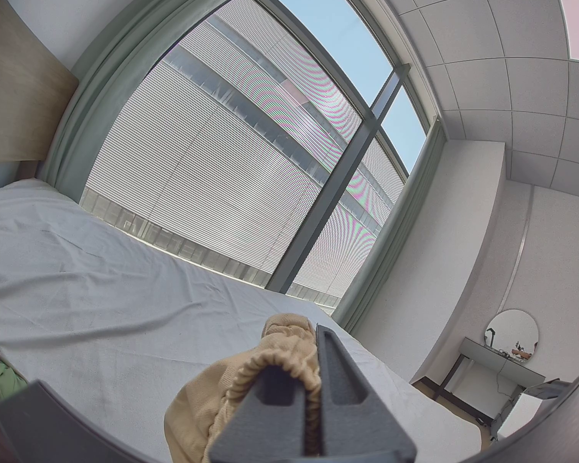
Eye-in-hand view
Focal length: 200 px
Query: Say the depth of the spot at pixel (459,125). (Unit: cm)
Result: 172.9 cm
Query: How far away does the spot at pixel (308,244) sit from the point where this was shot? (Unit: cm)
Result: 144.1 cm
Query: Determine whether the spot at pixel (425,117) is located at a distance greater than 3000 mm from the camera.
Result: no
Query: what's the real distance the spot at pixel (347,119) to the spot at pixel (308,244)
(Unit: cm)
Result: 109.9 cm
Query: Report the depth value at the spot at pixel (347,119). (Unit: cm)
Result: 149.1 cm
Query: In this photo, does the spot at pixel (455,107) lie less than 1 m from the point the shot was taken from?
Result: no
